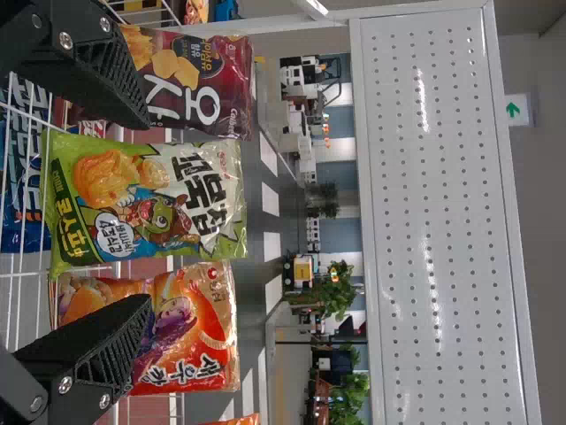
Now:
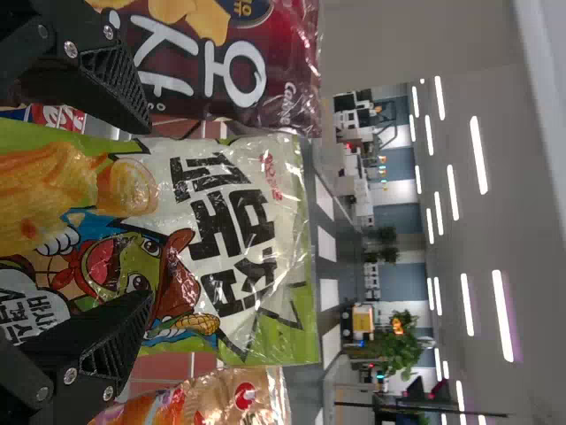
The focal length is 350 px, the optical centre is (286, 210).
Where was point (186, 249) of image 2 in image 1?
[184, 204]
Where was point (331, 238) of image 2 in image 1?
[274, 194]
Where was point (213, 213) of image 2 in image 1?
[195, 186]
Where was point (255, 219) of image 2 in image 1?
[216, 189]
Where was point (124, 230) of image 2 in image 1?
[155, 195]
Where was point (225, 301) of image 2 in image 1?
[203, 228]
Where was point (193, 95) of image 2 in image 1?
[179, 119]
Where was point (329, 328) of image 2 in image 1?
[272, 278]
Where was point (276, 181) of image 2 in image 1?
[226, 168]
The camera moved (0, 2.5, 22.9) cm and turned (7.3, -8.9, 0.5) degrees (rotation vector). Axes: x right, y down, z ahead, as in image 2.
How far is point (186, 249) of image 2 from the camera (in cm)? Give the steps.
Same point in image 1: (184, 204)
Lens distortion: small
With the camera's turn undone = (184, 204) rotated by (-7.3, 8.9, -0.5) degrees = (241, 249)
Shift in x = 241 − 186 = 55 px
Pixels from centre = 241 − 286 = -45 px
Depth = (focal length × move right − pixels from centre × move ahead) ÷ shift = (350 × 0 − (-45) × 22.9) ÷ 55 = (0 − (-1030.5)) ÷ 55 = 1030.5 ÷ 55 = 18.7 cm
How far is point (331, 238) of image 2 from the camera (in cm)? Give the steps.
Same point in image 1: (274, 194)
Lens distortion: small
With the camera's turn undone = (274, 194) rotated by (-7.3, 8.9, -0.5) degrees = (329, 239)
Shift in x = 329 − 331 = -2 px, too small to triangulate
Depth ≈ 669.8 cm
